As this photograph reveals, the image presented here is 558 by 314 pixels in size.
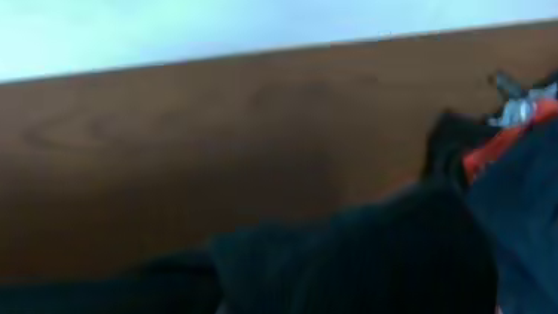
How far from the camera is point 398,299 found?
79mm

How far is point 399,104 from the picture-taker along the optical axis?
0.70 meters

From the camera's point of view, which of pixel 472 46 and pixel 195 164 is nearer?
pixel 195 164

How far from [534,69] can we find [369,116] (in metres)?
0.27

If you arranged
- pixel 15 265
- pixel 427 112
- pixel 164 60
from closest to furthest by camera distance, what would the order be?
pixel 15 265 < pixel 427 112 < pixel 164 60

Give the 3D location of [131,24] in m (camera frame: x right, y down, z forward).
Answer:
(-0.208, -0.188, 0.668)

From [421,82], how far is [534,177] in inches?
8.50

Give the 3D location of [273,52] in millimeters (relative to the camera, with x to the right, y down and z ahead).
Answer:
(-9, -166, 758)

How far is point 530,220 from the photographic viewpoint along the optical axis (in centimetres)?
54.5

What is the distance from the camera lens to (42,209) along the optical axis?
65.3 cm

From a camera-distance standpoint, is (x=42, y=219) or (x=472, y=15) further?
(x=472, y=15)

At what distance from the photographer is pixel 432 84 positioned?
2.362 ft

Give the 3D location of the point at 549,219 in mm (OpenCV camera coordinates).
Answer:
(304, 69, 546)

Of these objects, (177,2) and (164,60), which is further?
(164,60)

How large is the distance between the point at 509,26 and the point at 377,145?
0.32 m

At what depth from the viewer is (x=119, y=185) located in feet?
2.18

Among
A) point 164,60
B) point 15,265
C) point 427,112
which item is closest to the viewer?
point 15,265

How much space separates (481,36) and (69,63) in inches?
25.43

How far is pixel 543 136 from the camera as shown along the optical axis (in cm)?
61.1

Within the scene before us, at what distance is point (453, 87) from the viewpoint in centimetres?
71.6

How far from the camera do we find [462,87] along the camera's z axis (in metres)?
0.71

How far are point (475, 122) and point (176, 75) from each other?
1.472 feet

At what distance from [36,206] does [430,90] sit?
0.58 m
